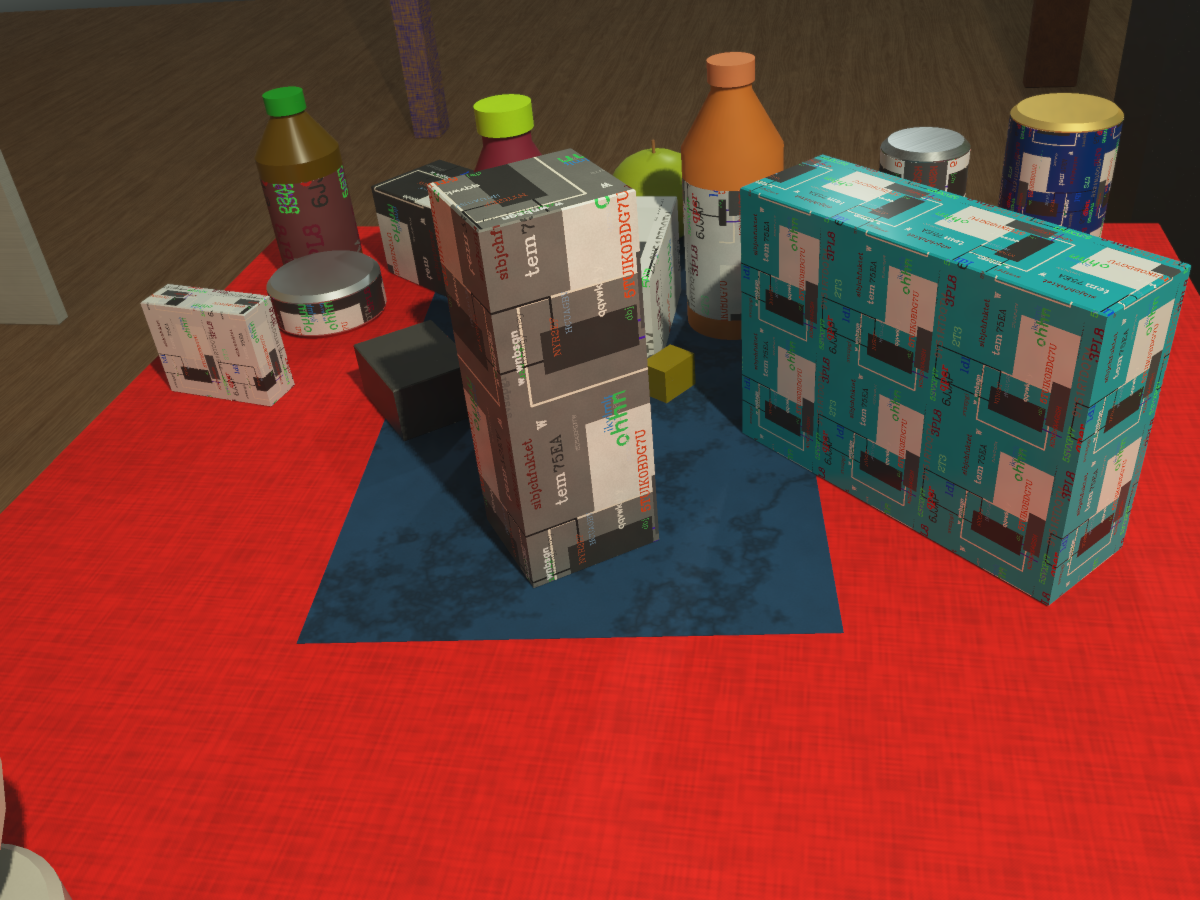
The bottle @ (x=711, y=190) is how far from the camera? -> 698 millimetres
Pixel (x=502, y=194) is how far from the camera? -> 481 millimetres
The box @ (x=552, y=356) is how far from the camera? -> 496 millimetres
